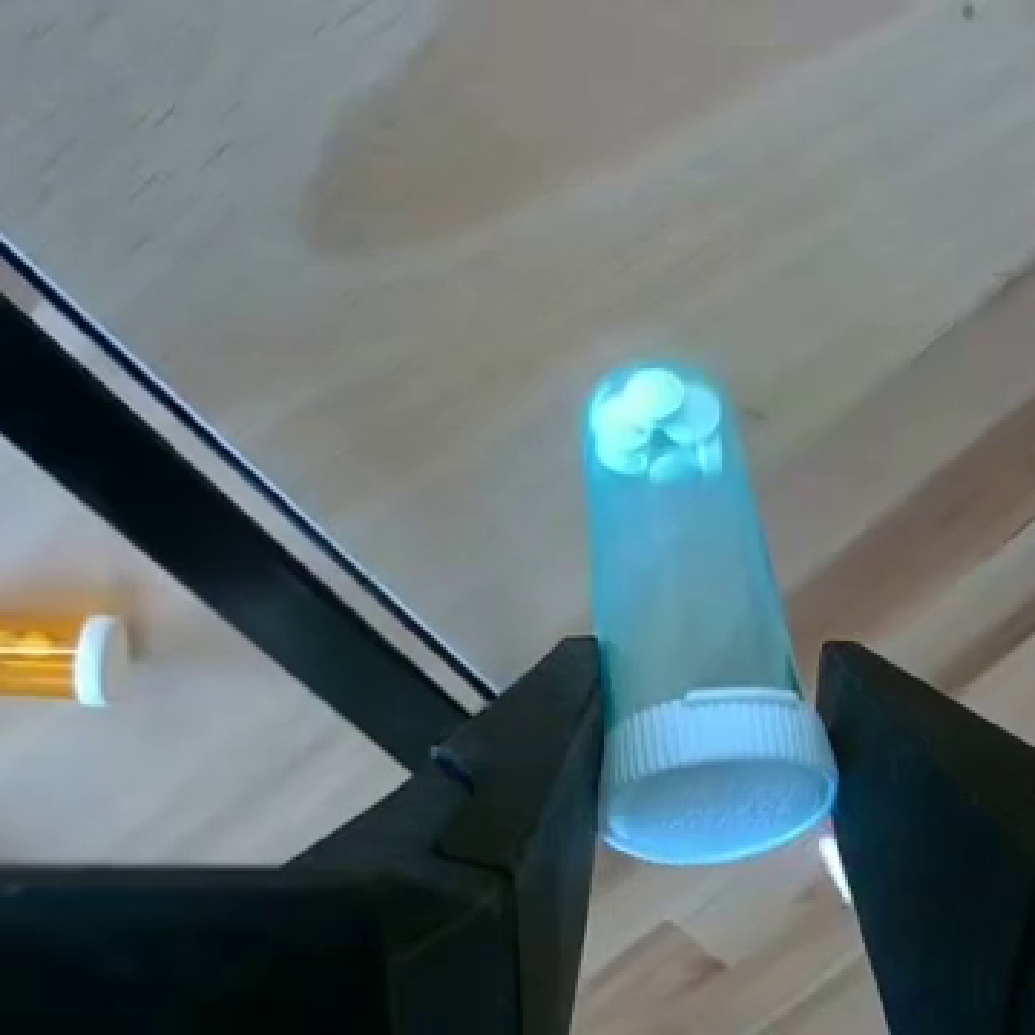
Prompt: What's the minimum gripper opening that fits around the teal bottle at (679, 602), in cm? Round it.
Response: 2 cm

